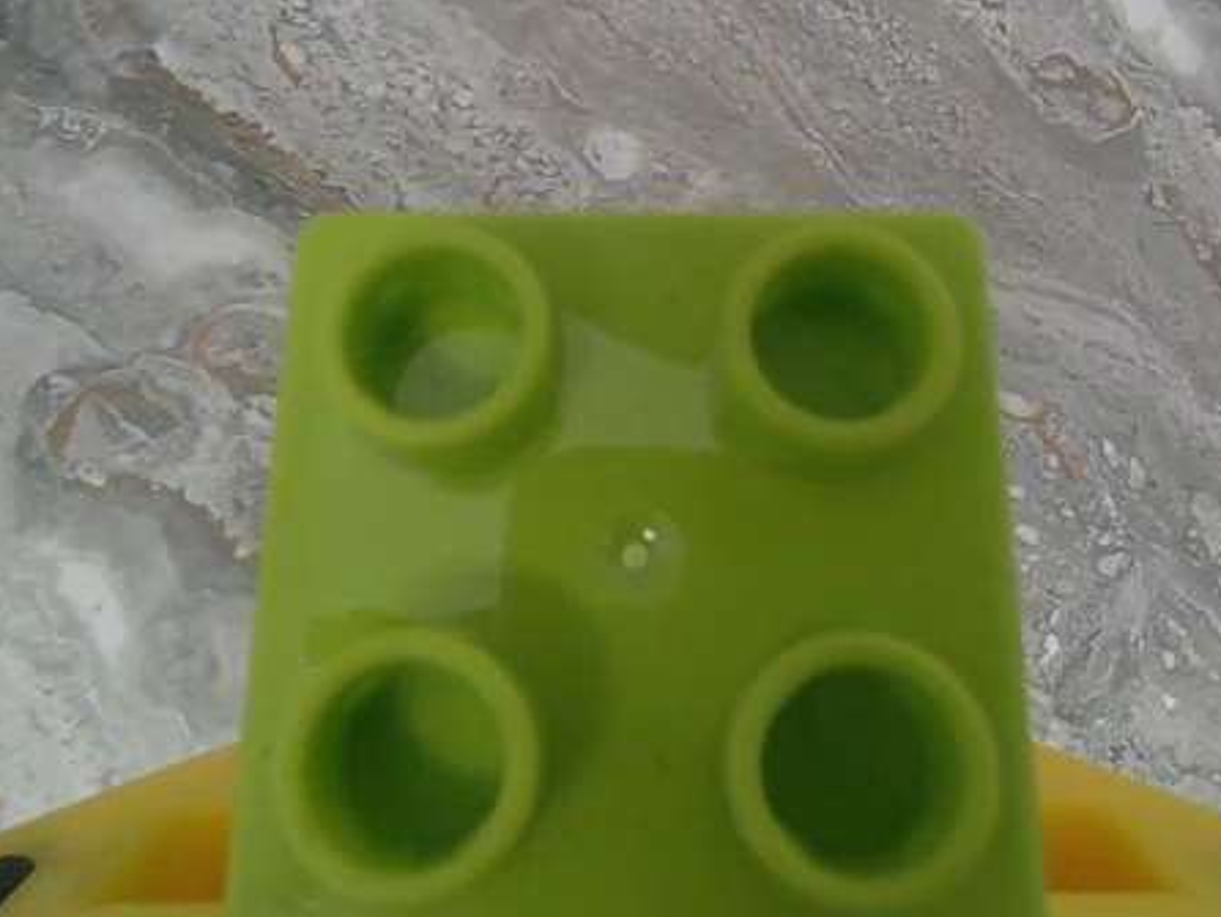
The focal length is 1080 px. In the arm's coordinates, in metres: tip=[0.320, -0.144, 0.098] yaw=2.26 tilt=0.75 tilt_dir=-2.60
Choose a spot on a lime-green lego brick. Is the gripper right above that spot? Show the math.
Lime-green lego brick: at (647, 609)
Spot straight below the gripper: (565, 716)
Gap right in the picture: about -0.006 m, ignoring height (the point only appears right of the landing spot because of the viewpoint)
Gap up in the picture: about 0.010 m
Picture right, in the arm's axes = (cos(yaw), sin(yaw)) = (cos(2.26), sin(2.26)) = (-0.636, 0.772)
Picture up, in the arm's axes = (-sin(yaw), cos(yaw)) = (-0.772, -0.636)
Move = gap right * picture right + gap up * picture up = -0.006 * (-0.636, 0.772) + 0.010 * (-0.772, -0.636) = (-0.004, -0.011) m
New position = tip + move = (0.320, -0.144) + (-0.004, -0.011) = (0.316, -0.155) m
Distance to move = sqrt((-0.004)^2 + (-0.011)^2) = 0.012 m
Lined up (within 0.02 m)? 0.012 < 0.02, so yes
